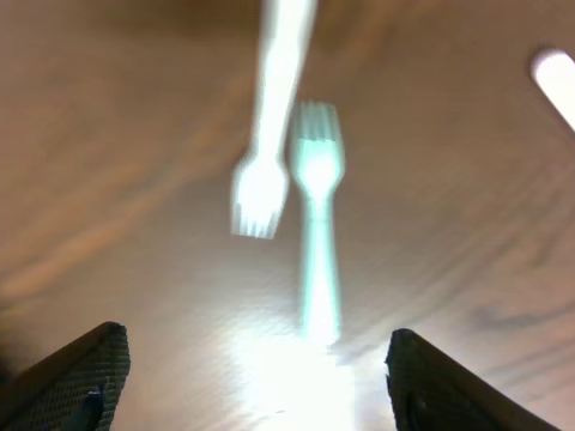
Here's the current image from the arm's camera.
1. I need to center on the fork near (319, 149). Shift left or right?
[1] right
[2] left
1
2. I'm aiming for the white plastic utensil handle near (284, 31): left or right from here?
[1] right
[2] left
1
3. vertical gripper-frame offset to the fork near (319, 149)?
0.7 cm up.
4. How far is the white plastic utensil handle near (284, 31) beyond where the jaws currently end, along the gripper axis?
[1] 18.5 cm
[2] 4.9 cm
[3] 11.9 cm
[4] 7.6 cm
1
5. How far forward is the fork near (319, 149), measured from the fingertips along where the gripper points?
[1] 10.9 cm
[2] 25.7 cm
[3] 16.7 cm
[4] 39.4 cm
3
